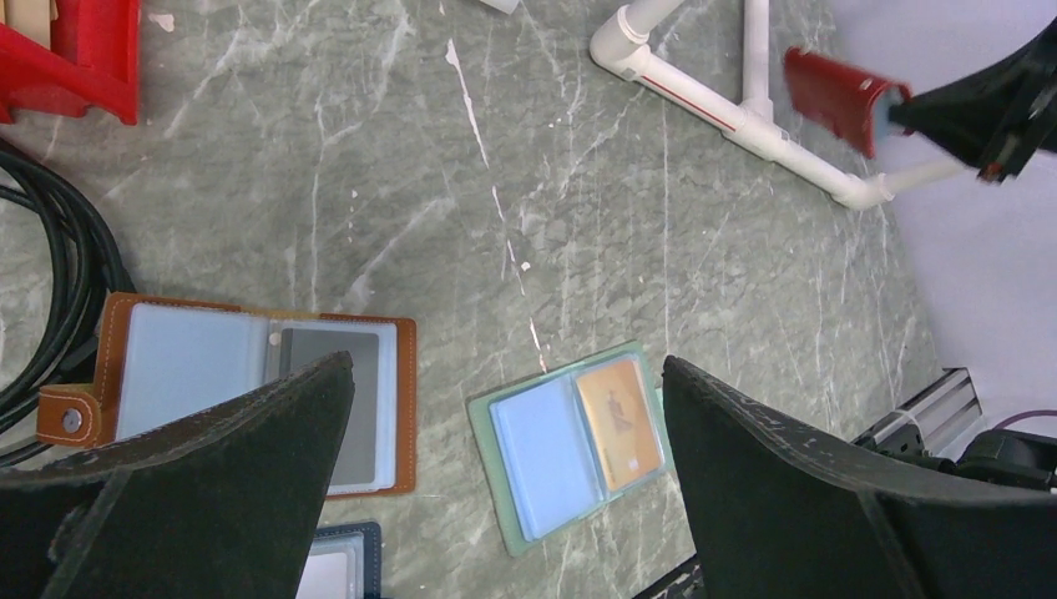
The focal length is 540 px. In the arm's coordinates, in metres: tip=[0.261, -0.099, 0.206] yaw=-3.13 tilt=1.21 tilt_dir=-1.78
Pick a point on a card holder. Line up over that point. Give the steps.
Card holder: pixel (570, 436)
Where the gripper would land: (346, 407)
Error right in the image: about 0.151 m
Error up in the image: about -0.013 m
Image right, in the arm's axes = (cos(yaw), sin(yaw)) = (cos(-3.13), sin(-3.13)) = (-1.000, -0.012)
Image up, in the arm's axes = (-sin(yaw), cos(yaw)) = (0.012, -1.000)
Move = error right * image right + error up * image up = 0.151 * (-1.000, -0.012) + (-0.013) * (0.012, -1.000) = (-0.151, 0.011) m
New position = tip + move = (0.261, -0.099) + (-0.151, 0.011) = (0.110, -0.088) m
Length of the move = sqrt((-0.151)^2 + 0.011^2) = 0.151 m
Lined up before the move (within 0.02 m)? 0.151 >= 0.02, so no
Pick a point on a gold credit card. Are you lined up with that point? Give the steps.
Gold credit card: pixel (611, 386)
Where the gripper would land: (346, 407)
Error right in the image: about 0.188 m
Error up in the image: about 0.025 m
Image right, in the arm's axes = (cos(yaw), sin(yaw)) = (cos(-3.13), sin(-3.13)) = (-1.000, -0.012)
Image up, in the arm's axes = (-sin(yaw), cos(yaw)) = (0.012, -1.000)
Move = error right * image right + error up * image up = 0.188 * (-1.000, -0.012) + 0.025 * (0.012, -1.000) = (-0.188, -0.027) m
New position = tip + move = (0.261, -0.099) + (-0.188, -0.027) = (0.073, -0.126) m
Length of the move = sqrt((-0.188)^2 + (-0.027)^2) = 0.190 m
Lined up (within 0.02 m)? 0.190 >= 0.02, so no
